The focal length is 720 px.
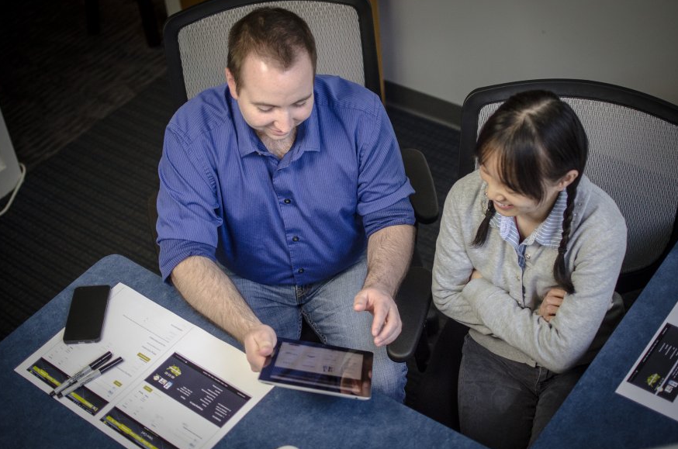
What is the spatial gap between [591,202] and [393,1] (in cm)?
176

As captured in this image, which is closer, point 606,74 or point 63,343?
point 63,343

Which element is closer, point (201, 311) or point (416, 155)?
point (201, 311)

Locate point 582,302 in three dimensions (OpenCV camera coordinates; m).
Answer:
(0.48, 0.15, 1.42)

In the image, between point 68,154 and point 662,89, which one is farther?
point 68,154

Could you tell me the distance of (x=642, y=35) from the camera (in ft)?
8.00

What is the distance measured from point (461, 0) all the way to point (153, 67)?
1624 millimetres

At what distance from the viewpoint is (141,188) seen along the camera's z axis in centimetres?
304

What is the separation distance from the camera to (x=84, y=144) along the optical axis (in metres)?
3.23

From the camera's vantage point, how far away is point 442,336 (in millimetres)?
1734

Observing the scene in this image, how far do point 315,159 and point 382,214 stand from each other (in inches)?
8.5

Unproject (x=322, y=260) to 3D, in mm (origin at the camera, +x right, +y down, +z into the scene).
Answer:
(-43, 92, 1852)

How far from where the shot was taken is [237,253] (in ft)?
6.03

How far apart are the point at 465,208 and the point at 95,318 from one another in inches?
32.7

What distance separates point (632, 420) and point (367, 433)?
18.7 inches

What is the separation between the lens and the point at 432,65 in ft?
9.98

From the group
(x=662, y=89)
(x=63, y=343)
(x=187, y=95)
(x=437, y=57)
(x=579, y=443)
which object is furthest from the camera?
(x=437, y=57)

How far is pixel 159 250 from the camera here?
1.78 m

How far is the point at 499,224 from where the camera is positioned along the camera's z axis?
1.51m

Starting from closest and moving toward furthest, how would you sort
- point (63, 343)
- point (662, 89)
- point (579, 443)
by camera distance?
point (579, 443)
point (63, 343)
point (662, 89)

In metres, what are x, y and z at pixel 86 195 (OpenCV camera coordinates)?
(-1.06, -0.12, 3.02)

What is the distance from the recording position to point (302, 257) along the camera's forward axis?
6.01ft

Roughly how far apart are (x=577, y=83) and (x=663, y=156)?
242 mm
